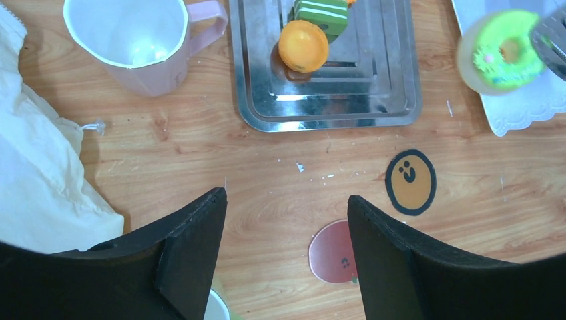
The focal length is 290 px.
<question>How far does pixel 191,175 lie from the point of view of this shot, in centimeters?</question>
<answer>Approx. 32.4cm.</answer>
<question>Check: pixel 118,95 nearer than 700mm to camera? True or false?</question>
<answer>True.</answer>
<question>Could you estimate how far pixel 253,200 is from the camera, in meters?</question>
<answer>Approx. 0.341m.</answer>
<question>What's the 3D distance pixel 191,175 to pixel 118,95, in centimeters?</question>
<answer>Approx. 11.6cm.</answer>
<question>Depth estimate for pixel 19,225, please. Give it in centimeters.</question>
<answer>Approx. 24.8cm.</answer>
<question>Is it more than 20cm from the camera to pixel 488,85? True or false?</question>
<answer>True.</answer>
